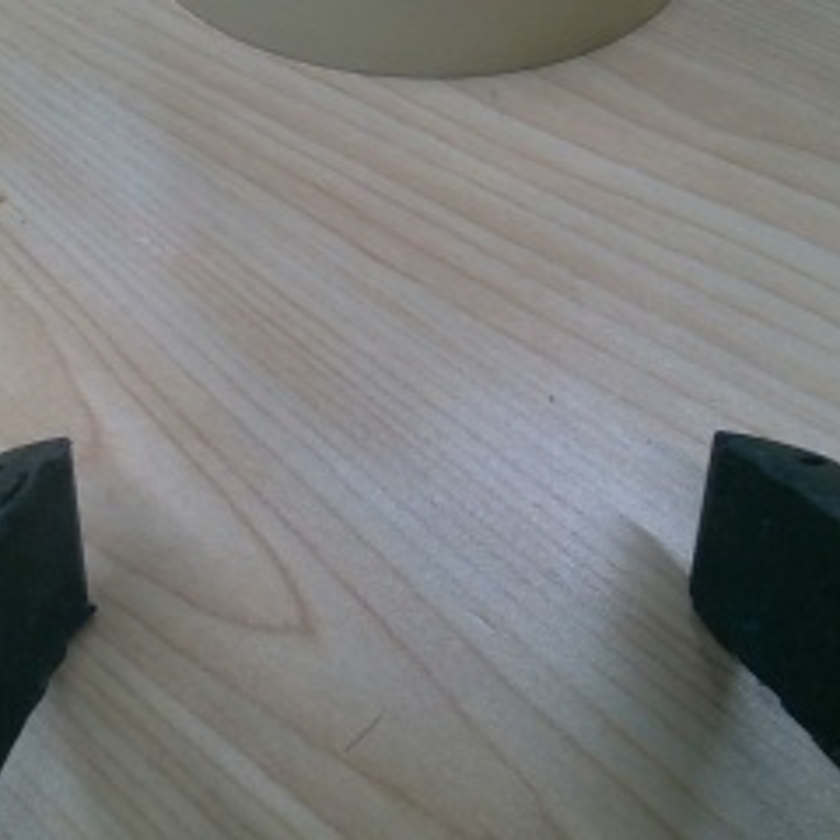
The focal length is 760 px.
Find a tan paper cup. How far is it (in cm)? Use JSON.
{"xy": [369, 36], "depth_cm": 14.5}
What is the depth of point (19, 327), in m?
0.122
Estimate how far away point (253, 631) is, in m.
0.099
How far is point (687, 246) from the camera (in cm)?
13.0
